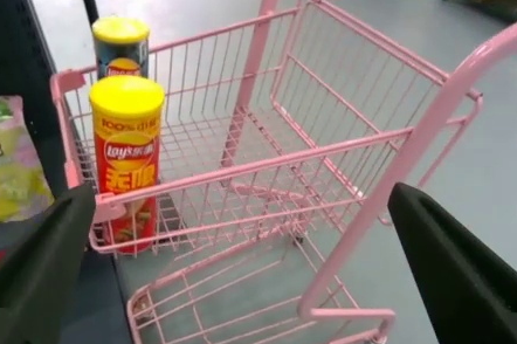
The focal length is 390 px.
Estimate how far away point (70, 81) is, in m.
0.587
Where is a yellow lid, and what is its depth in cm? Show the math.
Location: (116, 29)
Edge pixels: (92, 27), (148, 33)
Apparent size = √((148 − 92)² + (33 − 27)²) = 56 px
True size ≈ 6.9 cm
Distance = focal length × true size / apparent size = 390 × 6.9 / 56 = 48.1 cm
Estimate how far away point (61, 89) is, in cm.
57.9
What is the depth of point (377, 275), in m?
1.165
